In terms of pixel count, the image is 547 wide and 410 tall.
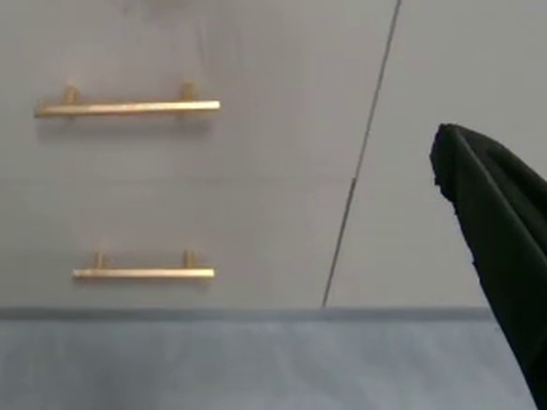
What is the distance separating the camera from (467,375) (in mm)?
798

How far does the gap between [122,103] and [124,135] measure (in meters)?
0.051

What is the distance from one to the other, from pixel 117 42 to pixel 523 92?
34.8 centimetres

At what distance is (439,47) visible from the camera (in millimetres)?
507

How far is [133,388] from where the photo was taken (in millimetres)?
748

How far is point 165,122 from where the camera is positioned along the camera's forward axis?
528mm

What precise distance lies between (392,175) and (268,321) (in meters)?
0.298

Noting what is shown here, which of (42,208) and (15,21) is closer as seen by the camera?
(15,21)

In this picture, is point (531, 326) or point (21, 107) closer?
point (531, 326)

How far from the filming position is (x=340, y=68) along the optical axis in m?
0.508

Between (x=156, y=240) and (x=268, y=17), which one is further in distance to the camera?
(x=156, y=240)

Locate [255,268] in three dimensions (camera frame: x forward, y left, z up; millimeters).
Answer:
(726, 24, -74)

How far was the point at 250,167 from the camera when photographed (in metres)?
0.588

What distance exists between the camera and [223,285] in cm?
74.8

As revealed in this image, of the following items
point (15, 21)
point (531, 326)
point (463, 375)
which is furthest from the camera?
point (463, 375)

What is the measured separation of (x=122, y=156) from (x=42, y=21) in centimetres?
15.9

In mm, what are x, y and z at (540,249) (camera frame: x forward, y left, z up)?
(104, -41, -7)

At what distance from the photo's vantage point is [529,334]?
10.6cm

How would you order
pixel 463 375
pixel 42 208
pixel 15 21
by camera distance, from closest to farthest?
1. pixel 15 21
2. pixel 42 208
3. pixel 463 375

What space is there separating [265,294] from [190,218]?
18.2 cm

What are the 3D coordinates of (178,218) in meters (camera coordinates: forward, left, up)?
(0.635, 0.100, -0.014)

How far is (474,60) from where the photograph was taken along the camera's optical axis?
0.523m

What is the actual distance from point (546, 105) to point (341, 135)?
0.175m
